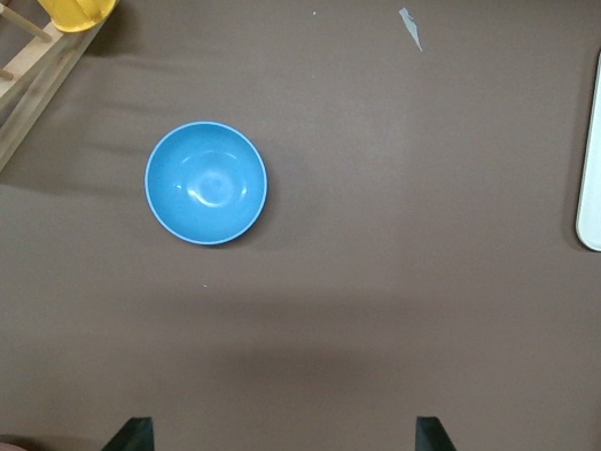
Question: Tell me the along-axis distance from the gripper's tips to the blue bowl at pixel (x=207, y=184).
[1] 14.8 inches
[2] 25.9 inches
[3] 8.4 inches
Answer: 1

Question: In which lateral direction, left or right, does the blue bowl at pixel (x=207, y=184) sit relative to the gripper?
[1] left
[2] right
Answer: 1

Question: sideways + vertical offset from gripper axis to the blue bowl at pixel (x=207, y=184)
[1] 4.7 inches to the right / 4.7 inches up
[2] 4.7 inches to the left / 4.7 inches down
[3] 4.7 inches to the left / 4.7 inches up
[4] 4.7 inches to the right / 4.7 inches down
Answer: 3

